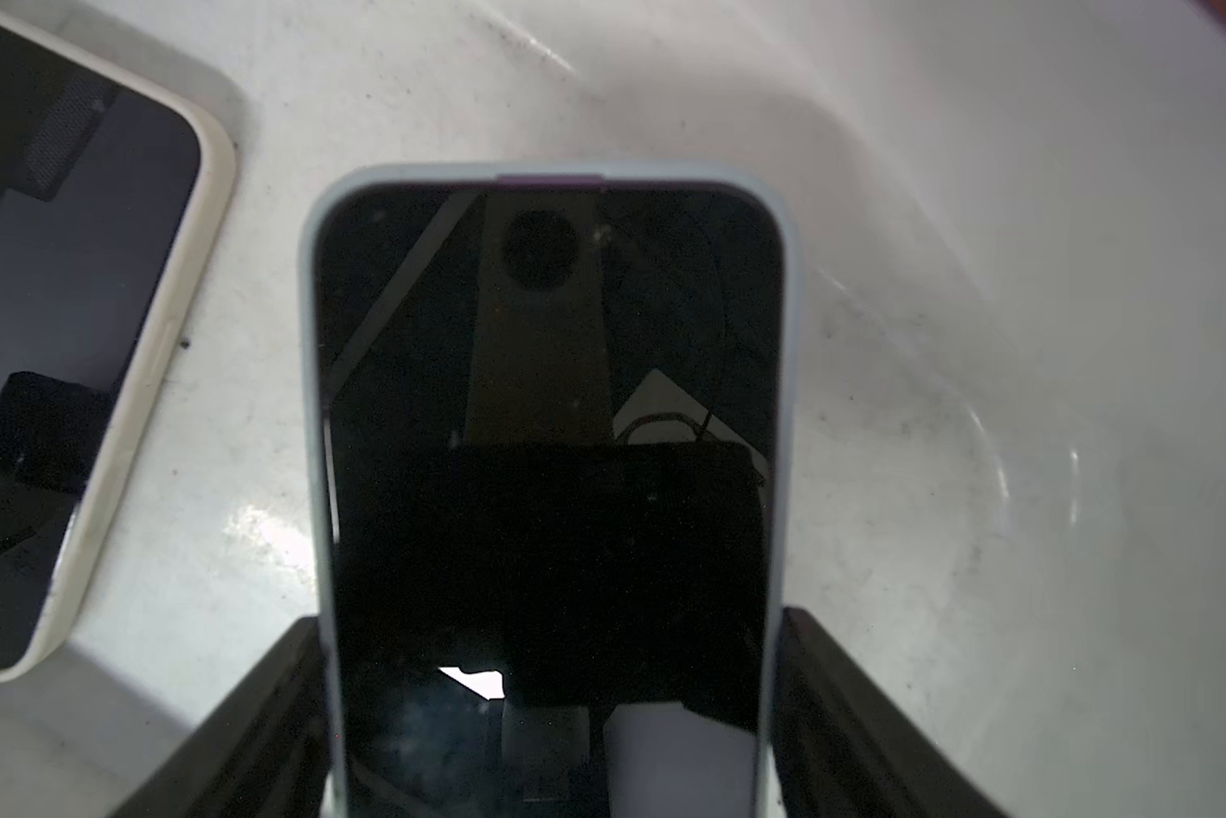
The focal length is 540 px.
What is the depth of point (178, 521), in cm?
14.6
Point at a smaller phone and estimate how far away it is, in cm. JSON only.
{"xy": [589, 725], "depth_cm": 8.5}
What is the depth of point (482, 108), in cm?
13.6
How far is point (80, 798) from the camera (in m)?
0.15
